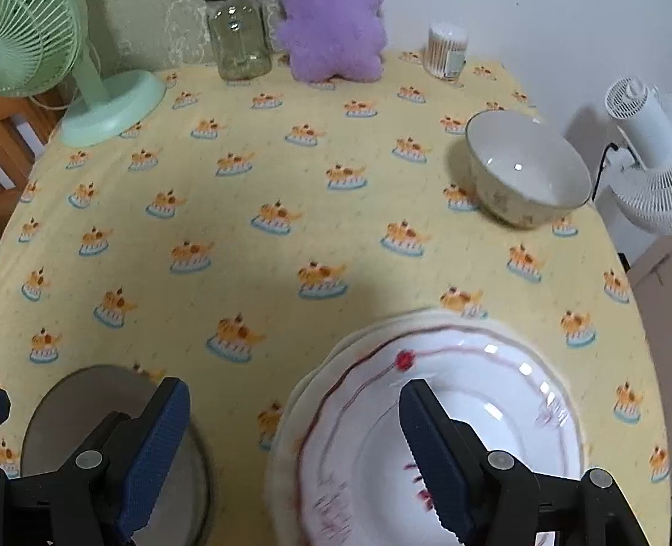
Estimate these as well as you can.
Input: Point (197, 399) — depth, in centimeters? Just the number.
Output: 24.5
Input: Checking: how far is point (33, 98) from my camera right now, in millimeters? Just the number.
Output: 429
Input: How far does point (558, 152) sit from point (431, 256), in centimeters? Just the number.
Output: 17.4
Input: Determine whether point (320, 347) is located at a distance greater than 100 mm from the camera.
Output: yes
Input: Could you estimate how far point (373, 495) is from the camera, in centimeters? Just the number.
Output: 19.3
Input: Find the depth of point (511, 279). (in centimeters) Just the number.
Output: 30.0
